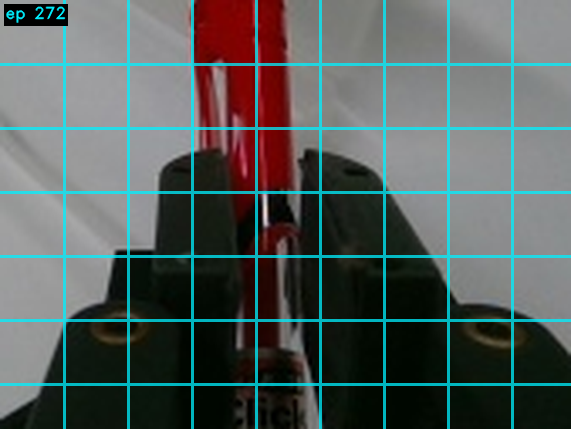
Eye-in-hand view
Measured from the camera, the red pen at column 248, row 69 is ten centimetres away.
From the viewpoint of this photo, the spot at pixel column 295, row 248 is ten centimetres away.
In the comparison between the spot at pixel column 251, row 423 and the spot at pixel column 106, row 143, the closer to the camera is the spot at pixel column 251, row 423.
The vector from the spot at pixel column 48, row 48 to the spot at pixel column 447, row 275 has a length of fourteen centimetres.
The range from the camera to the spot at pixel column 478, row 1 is twenty-four centimetres.
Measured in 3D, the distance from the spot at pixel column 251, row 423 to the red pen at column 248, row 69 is four centimetres.
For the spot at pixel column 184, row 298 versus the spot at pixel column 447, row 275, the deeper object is the spot at pixel column 447, row 275.
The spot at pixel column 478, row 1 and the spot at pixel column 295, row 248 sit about seventeen centimetres from each other.
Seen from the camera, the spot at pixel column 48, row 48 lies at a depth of twenty-three centimetres.
